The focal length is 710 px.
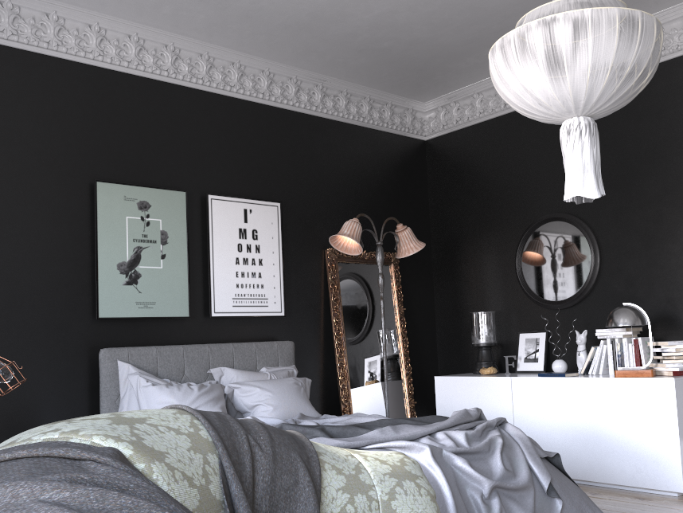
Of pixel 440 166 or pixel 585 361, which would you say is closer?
pixel 585 361

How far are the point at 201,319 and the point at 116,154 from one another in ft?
4.94

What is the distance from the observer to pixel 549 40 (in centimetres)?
302

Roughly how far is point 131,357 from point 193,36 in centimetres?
275

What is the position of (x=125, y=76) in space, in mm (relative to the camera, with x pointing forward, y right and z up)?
(5826, -1756, 1463)

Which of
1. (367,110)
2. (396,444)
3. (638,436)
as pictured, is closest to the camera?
(396,444)

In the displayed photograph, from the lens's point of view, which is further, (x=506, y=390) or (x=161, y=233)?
(x=506, y=390)

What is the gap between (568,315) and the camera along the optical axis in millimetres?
6612

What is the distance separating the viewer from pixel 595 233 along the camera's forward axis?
21.1 ft

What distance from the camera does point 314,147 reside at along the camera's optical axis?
23.1 ft

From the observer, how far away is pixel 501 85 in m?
3.32

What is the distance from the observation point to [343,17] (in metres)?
5.85

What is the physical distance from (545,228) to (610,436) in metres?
2.14

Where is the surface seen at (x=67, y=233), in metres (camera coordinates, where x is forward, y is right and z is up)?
(5.35, -2.06, 0.17)

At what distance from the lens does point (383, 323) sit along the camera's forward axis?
642 centimetres

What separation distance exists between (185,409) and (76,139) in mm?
4515

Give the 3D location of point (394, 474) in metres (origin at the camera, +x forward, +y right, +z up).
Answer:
(1.77, 0.13, -0.55)

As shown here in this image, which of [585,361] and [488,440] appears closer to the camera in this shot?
[488,440]

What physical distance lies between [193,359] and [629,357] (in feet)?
11.8

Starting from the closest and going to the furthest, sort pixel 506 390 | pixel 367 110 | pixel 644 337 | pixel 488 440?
pixel 488 440, pixel 644 337, pixel 506 390, pixel 367 110

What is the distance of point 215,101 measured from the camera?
6355 mm

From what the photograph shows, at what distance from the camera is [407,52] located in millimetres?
6616

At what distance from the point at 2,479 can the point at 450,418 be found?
380 centimetres
